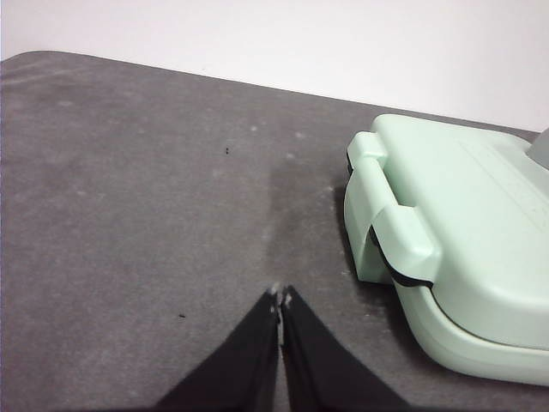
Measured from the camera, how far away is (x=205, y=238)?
0.316 meters

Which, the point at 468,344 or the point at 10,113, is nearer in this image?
the point at 468,344

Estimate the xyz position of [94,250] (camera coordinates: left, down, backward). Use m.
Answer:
(0.135, 0.032, -0.284)

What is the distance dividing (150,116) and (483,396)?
0.448 meters

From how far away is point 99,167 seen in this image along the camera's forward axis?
374 millimetres

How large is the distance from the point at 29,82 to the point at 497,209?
0.566 m

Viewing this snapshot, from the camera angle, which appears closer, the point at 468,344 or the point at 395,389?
the point at 468,344

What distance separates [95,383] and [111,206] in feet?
0.527

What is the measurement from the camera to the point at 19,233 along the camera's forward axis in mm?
285

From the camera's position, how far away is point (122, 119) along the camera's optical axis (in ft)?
1.545

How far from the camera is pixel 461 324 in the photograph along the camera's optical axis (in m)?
0.204

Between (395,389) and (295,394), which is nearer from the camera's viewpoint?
(295,394)

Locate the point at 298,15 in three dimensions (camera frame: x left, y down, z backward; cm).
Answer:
(-2.8, -30.9, -63.4)

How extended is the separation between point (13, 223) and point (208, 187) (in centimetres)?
15.8

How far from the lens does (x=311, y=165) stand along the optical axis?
0.458 metres

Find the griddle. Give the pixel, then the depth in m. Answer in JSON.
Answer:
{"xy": [455, 249], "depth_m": 0.215}

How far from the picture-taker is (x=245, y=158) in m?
0.445

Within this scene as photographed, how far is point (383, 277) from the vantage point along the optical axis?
0.294 m
